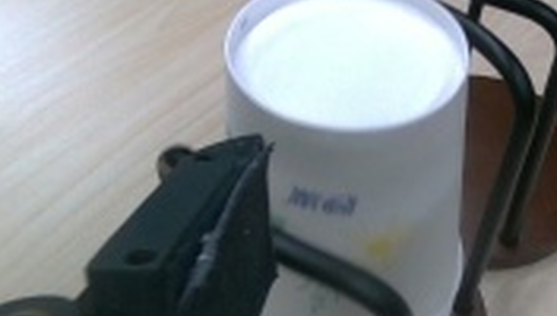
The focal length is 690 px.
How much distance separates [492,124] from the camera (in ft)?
1.024

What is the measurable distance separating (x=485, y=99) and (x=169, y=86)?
0.509ft

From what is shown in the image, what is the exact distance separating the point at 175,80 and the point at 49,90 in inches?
2.28

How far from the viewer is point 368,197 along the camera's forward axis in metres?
0.145

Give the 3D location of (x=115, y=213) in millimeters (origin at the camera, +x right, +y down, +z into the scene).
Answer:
(-65, 23, 304)

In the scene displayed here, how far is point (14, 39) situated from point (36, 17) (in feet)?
0.062

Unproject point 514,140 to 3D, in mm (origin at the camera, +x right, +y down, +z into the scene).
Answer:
(65, -5, 183)

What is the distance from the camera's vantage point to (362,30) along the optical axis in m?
0.154

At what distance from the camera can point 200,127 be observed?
1.096 feet

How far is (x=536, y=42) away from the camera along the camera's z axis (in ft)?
1.206

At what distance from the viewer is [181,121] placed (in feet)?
1.107

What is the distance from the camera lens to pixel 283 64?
0.483 feet

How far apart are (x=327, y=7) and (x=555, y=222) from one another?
0.169 meters

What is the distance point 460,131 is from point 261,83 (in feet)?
0.151

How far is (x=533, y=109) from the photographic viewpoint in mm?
175

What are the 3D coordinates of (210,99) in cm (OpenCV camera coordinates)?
(-3.1, -2.9, 34.6)

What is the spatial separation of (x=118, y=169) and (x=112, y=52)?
7.9 cm

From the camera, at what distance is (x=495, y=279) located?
0.894 feet
